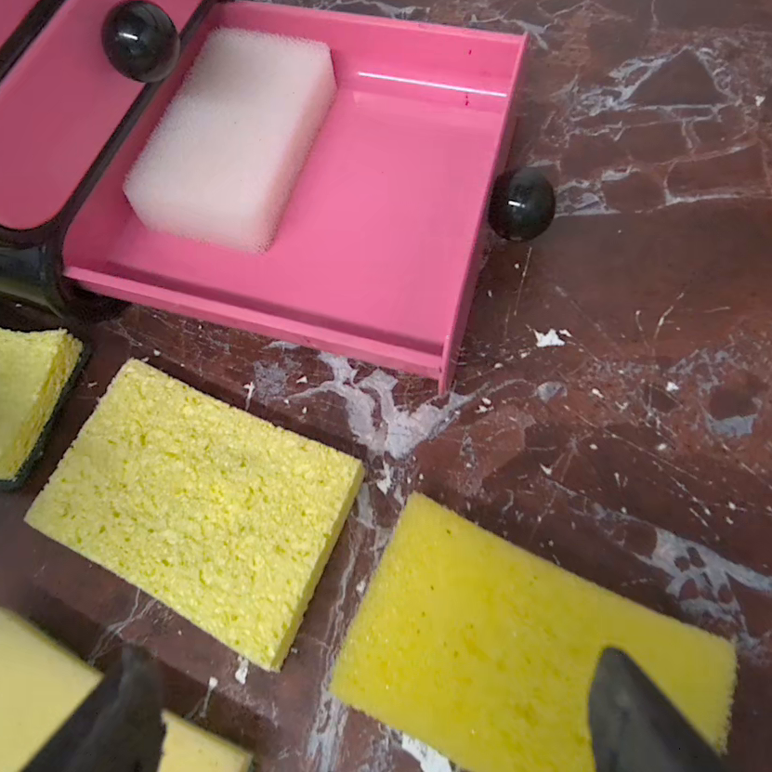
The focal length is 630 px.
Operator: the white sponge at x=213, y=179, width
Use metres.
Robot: About 0.074 m
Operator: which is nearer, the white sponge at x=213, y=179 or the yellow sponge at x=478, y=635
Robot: The yellow sponge
